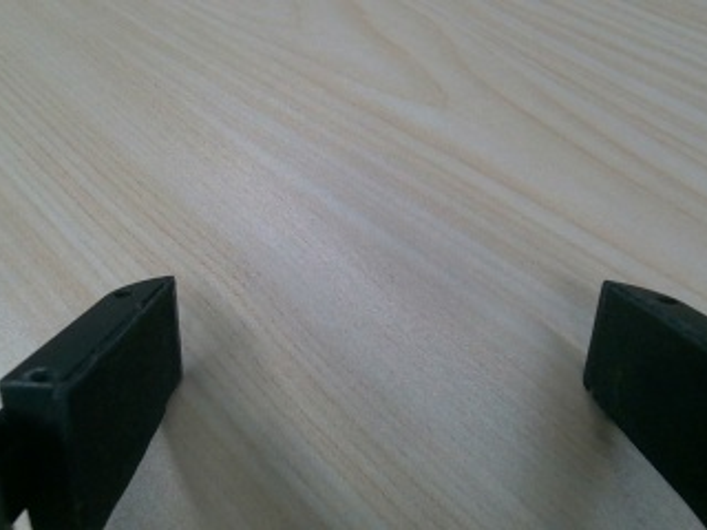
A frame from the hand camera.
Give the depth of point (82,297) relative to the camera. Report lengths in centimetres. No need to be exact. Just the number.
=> 11
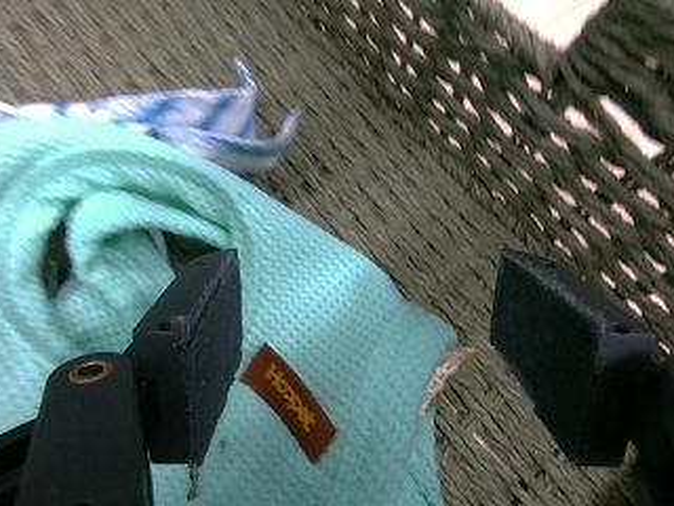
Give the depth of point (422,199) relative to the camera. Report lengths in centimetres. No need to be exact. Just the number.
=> 17
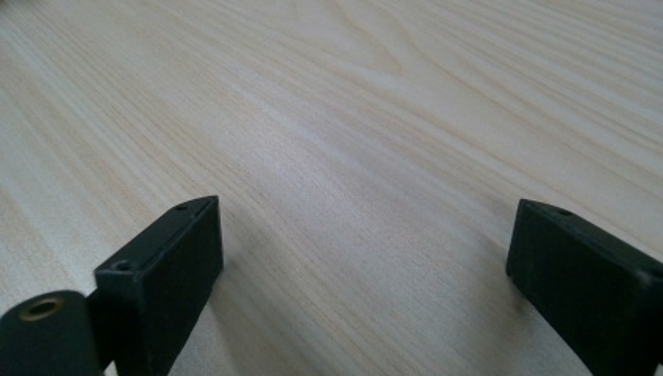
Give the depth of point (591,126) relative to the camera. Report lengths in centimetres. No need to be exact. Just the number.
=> 13
